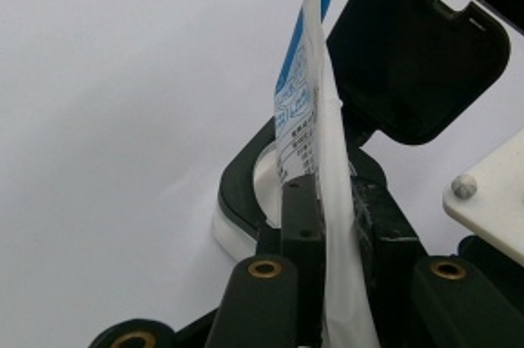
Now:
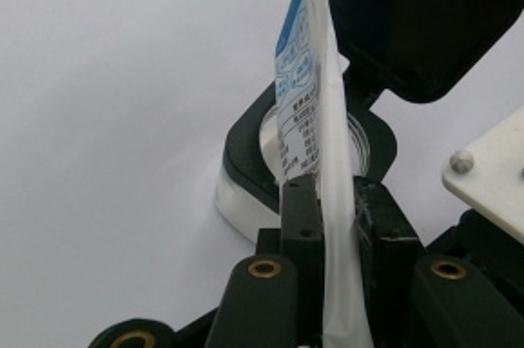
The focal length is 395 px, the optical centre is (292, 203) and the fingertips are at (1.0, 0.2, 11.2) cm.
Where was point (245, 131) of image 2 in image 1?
[240, 170]
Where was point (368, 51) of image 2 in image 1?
[362, 92]
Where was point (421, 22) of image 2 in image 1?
[411, 71]
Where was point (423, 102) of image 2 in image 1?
[413, 144]
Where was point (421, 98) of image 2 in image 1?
[413, 140]
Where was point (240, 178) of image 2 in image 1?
[233, 216]
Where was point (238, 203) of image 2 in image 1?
[232, 237]
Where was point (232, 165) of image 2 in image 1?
[226, 204]
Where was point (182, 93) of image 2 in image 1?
[185, 120]
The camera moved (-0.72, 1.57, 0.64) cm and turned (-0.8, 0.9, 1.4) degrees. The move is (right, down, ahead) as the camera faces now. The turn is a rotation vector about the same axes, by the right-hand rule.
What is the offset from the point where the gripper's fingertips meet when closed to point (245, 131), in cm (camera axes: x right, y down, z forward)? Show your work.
Same point in image 1: (240, 170)
Lens distortion: small
Without the rotation = (240, 170) rotated by (0.8, -0.9, -1.4) degrees = (233, 166)
Parallax in y = 166 - 131 = 35 px
Pixels from centre = 166 - 203 = -37 px
Depth = (focal length * move down - pixels from centre * move ahead) / parallax = (395 * 1.57 - (-37) * 0.64) / 35 = (620.15 - (-23.68)) / 35 = 643.83 / 35 = 18.4 cm
Right of the camera = (x - centre x) * depth / focal length = (245 - 292) * 18.4 / 395 = -2.2 cm
Down from the camera = (y - centre y) * depth / focal length = (131 - 203) * 18.4 / 395 = -3.4 cm
Offset = (right, down, depth) - fingertips = (-2.2, -3.4, 18.4) - (1.0, 0.2, 11.2) = (-3.2, -3.6, 7.2) cm
Between the fingers? no
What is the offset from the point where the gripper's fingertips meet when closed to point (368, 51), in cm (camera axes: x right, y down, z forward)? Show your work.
Same point in image 1: (362, 92)
Lens distortion: small
Without the rotation = (362, 92) rotated by (0.8, -0.9, -1.4) degrees = (353, 85)
Parallax in y = 85 - 51 = 34 px
Pixels from centre = 85 - 203 = -118 px
Depth = (focal length * move down - pixels from centre * move ahead) / parallax = (395 * 1.57 - (-118) * 0.64) / 34 = (620.15 - (-75.52)) / 34 = 695.67 / 34 = 20.5 cm
Right of the camera = (x - centre x) * depth / focal length = (368 - 292) * 20.5 / 395 = 3.9 cm
Down from the camera = (y - centre y) * depth / focal length = (51 - 203) * 20.5 / 395 = -7.9 cm
Offset = (right, down, depth) - fingertips = (3.9, -7.9, 20.5) - (1.0, 0.2, 11.2) = (2.9, -8.1, 9.3) cm
Between the fingers? no
